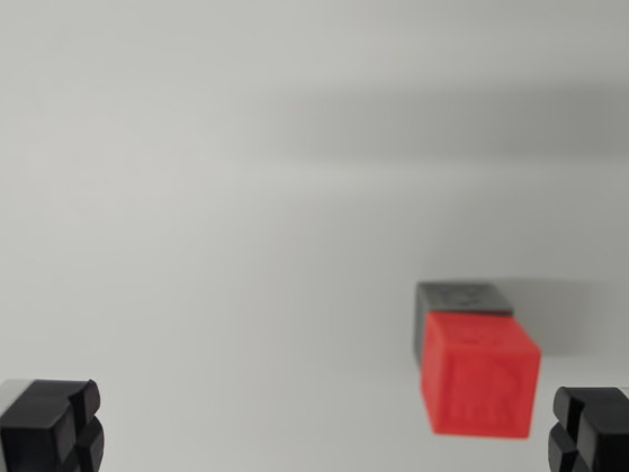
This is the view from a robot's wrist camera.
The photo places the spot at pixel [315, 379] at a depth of 0.425 m.
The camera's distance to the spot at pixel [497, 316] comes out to 0.352 m.
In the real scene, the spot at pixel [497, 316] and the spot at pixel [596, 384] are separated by 0.131 m, point to point.
